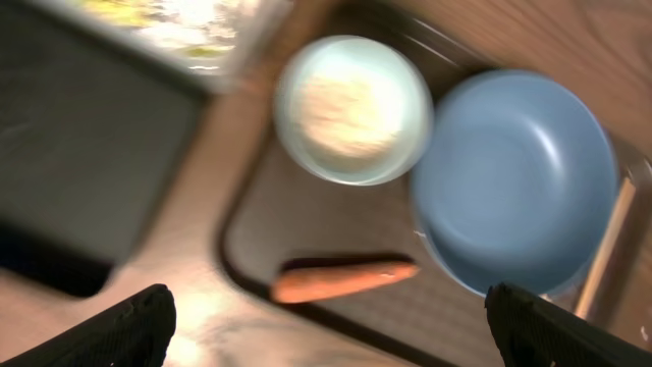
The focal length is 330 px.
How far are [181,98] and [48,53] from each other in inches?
4.34

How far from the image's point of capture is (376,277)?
29.1cm

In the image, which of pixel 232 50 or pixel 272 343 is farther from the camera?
pixel 272 343

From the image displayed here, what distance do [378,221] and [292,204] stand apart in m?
0.082

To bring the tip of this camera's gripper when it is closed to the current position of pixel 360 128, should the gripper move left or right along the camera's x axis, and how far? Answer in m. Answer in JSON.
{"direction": "right", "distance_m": 0.030}

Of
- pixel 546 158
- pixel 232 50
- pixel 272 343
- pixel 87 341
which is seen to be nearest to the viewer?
pixel 87 341

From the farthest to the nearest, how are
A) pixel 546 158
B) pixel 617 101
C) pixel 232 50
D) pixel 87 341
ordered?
pixel 617 101 → pixel 546 158 → pixel 232 50 → pixel 87 341

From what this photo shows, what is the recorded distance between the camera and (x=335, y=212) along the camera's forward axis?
0.307 metres

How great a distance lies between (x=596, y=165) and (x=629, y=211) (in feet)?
0.323

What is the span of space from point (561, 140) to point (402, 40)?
18.5 cm

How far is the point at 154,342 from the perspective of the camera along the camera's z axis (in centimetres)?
8.6

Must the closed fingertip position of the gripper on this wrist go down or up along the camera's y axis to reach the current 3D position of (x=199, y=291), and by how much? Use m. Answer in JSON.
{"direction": "down", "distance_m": 0.060}

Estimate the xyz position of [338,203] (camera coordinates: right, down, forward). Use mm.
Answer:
(9, 18, 307)

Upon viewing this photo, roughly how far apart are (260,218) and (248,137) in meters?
0.074

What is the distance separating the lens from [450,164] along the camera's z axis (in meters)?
0.325

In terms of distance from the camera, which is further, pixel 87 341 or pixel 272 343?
pixel 272 343

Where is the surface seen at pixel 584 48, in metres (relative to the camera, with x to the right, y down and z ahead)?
(0.278, -0.148, 0.356)

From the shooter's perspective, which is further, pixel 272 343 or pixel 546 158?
pixel 546 158

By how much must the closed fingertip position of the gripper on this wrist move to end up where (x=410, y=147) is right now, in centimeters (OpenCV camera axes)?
(7.0, -6.5, 18.4)

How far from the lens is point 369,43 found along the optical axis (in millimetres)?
268

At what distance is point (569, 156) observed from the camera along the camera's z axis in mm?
324

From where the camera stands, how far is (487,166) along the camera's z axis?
0.332m

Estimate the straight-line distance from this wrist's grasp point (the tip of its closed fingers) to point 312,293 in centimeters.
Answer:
18.9

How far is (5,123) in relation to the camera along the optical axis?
0.265 metres

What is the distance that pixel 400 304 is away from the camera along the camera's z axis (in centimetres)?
31.6

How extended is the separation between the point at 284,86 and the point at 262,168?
0.075 metres

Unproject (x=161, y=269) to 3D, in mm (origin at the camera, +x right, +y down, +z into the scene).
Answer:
(-145, 74, 285)
